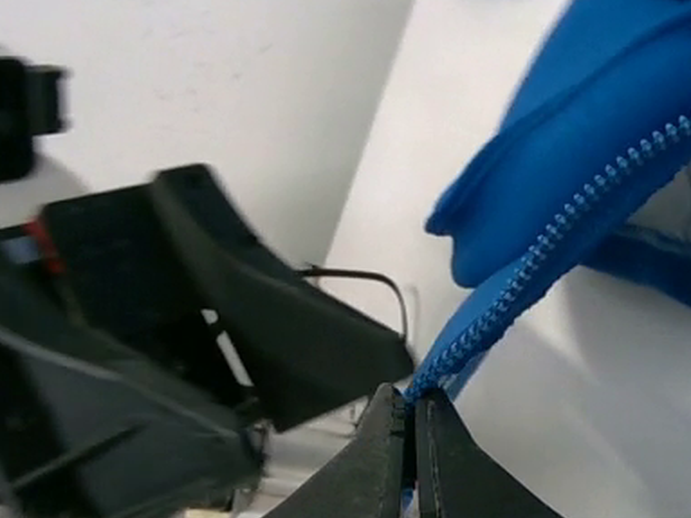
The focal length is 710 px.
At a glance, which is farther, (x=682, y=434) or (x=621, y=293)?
(x=621, y=293)

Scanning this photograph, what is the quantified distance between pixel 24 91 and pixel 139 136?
0.483 metres

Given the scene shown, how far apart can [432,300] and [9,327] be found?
0.306 meters

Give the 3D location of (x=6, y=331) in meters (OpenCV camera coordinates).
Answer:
(-0.082, 0.018, 0.182)

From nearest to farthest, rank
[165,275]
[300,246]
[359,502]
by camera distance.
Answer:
1. [359,502]
2. [165,275]
3. [300,246]

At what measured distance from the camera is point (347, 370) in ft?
0.675

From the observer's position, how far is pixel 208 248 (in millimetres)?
227

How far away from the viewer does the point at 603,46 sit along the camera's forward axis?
0.841 feet

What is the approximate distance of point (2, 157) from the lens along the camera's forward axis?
250mm

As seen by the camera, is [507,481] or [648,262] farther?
[648,262]

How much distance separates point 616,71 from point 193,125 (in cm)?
54.2

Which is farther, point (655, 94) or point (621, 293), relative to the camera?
point (621, 293)

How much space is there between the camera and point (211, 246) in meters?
0.226

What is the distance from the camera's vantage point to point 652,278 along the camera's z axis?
9.60 inches

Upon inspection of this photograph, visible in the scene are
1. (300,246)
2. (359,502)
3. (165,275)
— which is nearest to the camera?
(359,502)

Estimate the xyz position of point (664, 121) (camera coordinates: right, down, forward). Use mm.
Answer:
(109, -47, 234)

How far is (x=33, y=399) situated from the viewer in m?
0.188

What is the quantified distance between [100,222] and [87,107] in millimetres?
519

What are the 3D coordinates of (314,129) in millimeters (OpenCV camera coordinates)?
(-30, -133, 745)

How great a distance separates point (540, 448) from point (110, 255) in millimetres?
193

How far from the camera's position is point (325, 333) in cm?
20.9

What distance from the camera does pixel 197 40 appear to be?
2.295ft

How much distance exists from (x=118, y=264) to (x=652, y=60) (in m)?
0.186
